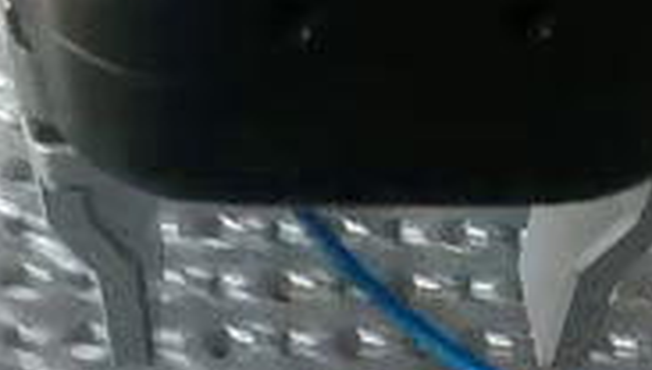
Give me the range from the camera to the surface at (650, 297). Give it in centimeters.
25.0 cm
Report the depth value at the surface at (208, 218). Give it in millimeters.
244 mm
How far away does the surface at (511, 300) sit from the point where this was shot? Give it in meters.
0.243 m
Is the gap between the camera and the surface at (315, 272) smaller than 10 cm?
nope
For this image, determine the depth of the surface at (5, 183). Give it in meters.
0.241 m
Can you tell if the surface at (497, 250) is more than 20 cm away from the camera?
yep
